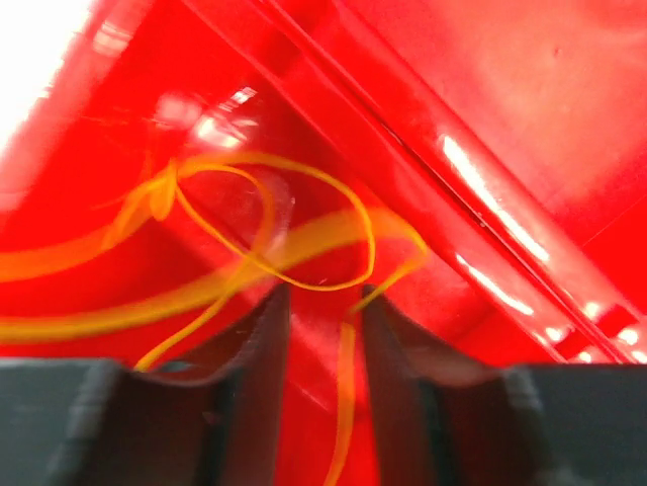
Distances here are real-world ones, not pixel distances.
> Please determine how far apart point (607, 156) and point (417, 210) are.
About 0.106 m
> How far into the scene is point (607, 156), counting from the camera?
About 0.143 m
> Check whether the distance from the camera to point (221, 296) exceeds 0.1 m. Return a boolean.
True
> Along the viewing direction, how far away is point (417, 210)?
About 0.083 m
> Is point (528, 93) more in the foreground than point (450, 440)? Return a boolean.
False
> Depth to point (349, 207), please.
About 0.159 m
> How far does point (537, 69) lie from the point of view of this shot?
About 0.138 m
